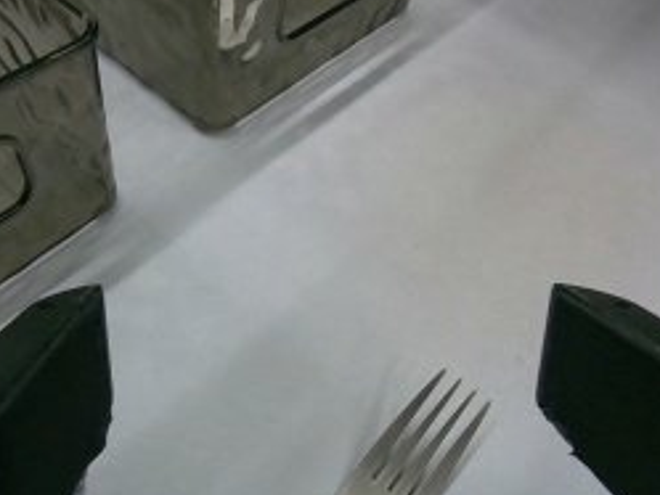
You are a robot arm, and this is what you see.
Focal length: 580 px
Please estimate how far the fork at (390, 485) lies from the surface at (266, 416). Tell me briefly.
approx 4.4 cm
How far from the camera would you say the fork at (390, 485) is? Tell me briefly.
17.5 cm or so.
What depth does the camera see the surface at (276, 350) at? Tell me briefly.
Roughly 19.4 cm.
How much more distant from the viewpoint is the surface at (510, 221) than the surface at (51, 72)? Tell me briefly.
Roughly 10.0 cm farther from the camera.
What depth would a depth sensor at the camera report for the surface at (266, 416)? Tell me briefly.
The camera is 18.0 cm from the surface at (266, 416).
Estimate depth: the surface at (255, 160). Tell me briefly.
Roughly 24.0 cm from the viewpoint.
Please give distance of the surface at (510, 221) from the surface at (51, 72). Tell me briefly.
18.2 cm
